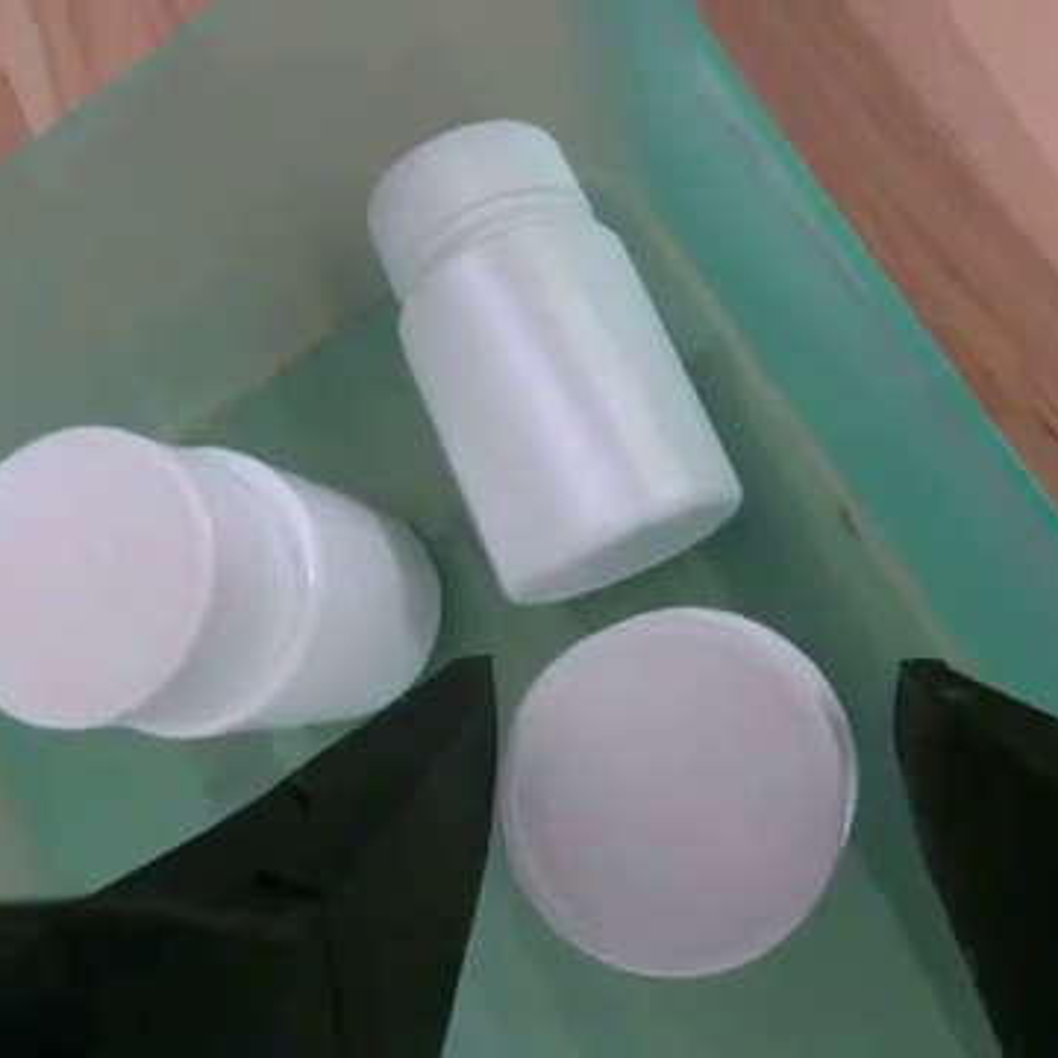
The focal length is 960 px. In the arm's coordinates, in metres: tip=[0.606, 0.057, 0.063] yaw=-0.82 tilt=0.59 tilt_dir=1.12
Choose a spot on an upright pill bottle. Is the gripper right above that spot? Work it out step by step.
Upright pill bottle: pixel (677, 789)
Spot straight below the gripper: (714, 693)
Gap right in the picture ≈ -0.002 m
Gap up in the picture ≈ -0.009 m
Picture right, in the arm's axes = (cos(yaw), sin(yaw)) = (cos(-0.82), sin(-0.82)) = (0.682, -0.731)
Picture up, in the arm's axes = (-sin(yaw), cos(yaw)) = (0.731, 0.682)
Move = gap right * picture right + gap up * picture up = -0.002 * (0.682, -0.731) + (-0.009) * (0.731, 0.682) = (-0.008, -0.005) m
New position = tip + move = (0.606, 0.057) + (-0.008, -0.005) = (0.598, 0.052) m
Length of the move = sqrt((-0.008)^2 + (-0.005)^2) = 0.009 m
Lined up (within 0.02 m)? 0.009 < 0.02, so yes
